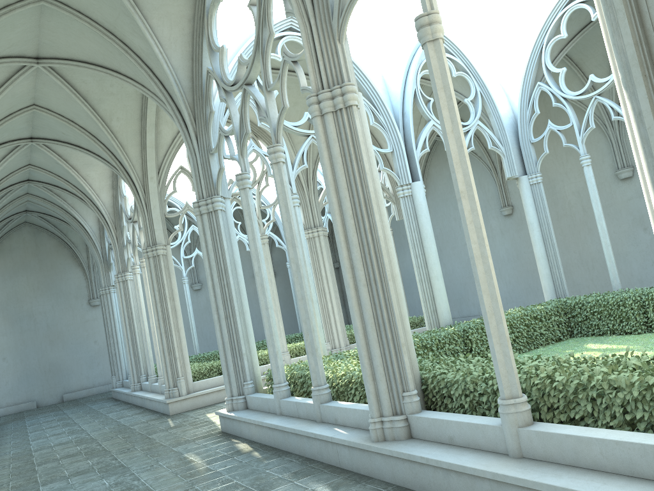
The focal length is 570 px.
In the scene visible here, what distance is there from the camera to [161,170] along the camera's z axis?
14.3 metres

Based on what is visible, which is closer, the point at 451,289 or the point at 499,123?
the point at 499,123

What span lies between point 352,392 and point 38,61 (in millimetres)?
9311

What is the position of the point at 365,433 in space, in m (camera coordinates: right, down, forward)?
(0.42, 2.06, 6.22)

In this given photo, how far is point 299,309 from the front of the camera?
24.5ft

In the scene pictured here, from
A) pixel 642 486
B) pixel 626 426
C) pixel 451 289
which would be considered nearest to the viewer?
pixel 642 486

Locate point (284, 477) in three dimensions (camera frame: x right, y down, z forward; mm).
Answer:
(-479, 2618, 6386)

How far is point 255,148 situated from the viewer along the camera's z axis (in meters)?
10.8

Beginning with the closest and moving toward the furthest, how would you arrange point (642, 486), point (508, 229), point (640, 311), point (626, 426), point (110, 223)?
point (642, 486) → point (626, 426) → point (640, 311) → point (110, 223) → point (508, 229)

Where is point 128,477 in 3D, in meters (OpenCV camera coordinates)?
(-2.76, 3.22, 7.88)

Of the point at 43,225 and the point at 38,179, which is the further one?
the point at 43,225

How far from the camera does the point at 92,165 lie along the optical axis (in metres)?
17.0

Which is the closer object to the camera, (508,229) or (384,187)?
(384,187)

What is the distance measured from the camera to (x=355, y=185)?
5967 millimetres

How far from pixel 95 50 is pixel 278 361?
6846 millimetres

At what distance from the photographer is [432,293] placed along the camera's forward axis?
39.8 feet

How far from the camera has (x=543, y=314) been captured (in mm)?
12206

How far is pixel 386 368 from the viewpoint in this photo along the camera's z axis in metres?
5.79

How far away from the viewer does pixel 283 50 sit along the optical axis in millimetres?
7296

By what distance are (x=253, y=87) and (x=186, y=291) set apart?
622 inches

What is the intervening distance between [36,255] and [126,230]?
8.70 m

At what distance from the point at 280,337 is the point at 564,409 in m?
11.3

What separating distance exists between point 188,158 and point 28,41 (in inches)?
199
